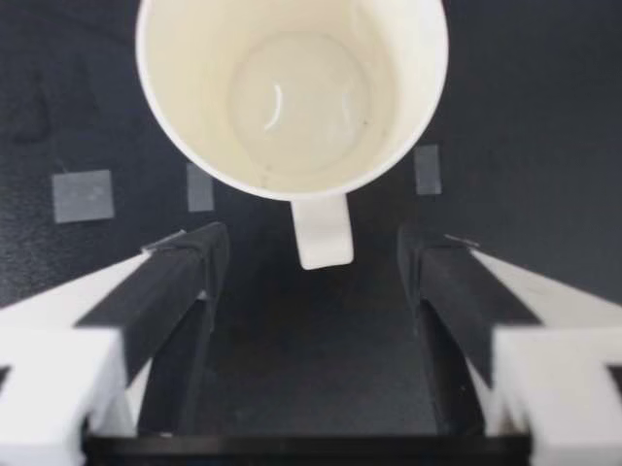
[request] Can you tell how far the spot at pixel (563, 159) is from the camera? (Unit: cm) A rough figure will do.
[reply] 25
[request] Who is nearer to the camera, the spot at pixel (156, 72) or the spot at pixel (505, 192)?
[reply] spot at pixel (156, 72)
[request] Let me know the depth of the spot at pixel (612, 64). (Unit: cm) A rough figure will do.
[reply] 25
[request] distance the spot at pixel (505, 192) and the spot at pixel (563, 159)
(Unit: cm) A rough figure will do.
[reply] 3
[request] is the spot at pixel (35, 96) further away than 50 cm from cam
[reply] no
[request] Please tell me the depth of the spot at pixel (244, 143) as seen from the camera. (Unit: cm) A rough figure will do.
[reply] 24
